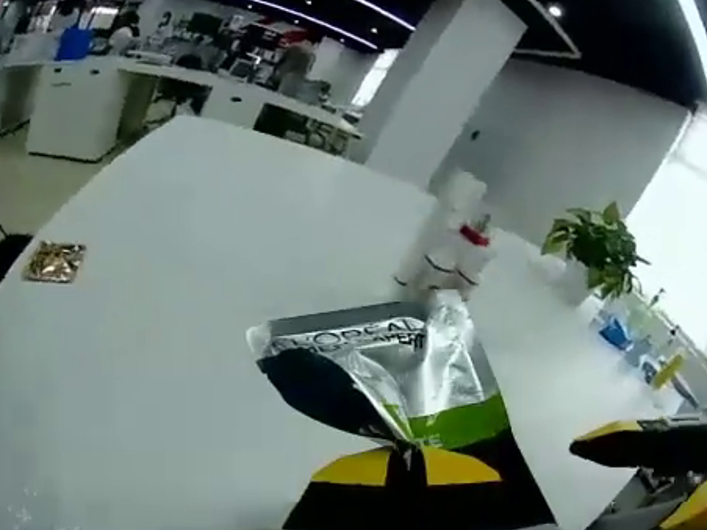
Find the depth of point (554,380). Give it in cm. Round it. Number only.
42

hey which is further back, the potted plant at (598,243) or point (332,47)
point (332,47)

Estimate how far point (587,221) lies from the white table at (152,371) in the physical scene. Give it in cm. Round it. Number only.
129

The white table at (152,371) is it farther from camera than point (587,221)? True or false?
false

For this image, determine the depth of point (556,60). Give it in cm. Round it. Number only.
256

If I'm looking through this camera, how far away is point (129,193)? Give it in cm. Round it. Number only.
38

